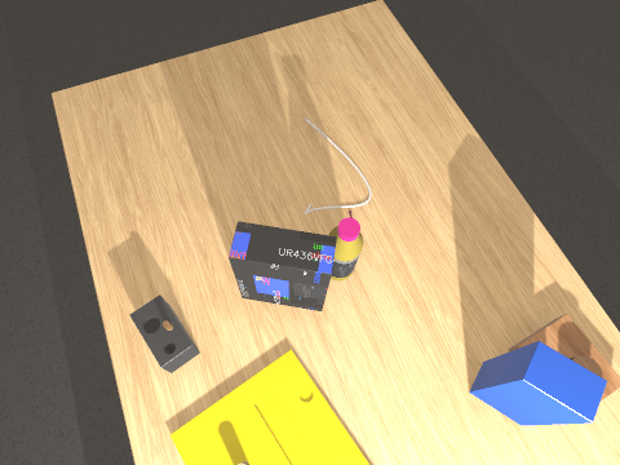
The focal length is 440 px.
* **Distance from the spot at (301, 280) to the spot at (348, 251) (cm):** 8.5 centimeters
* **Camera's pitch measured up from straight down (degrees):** 25°
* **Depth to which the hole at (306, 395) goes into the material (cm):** 0.4 centimeters
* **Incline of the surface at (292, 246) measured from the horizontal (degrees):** 0°
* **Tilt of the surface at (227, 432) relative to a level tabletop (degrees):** 0°
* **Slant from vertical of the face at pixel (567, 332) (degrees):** 90°
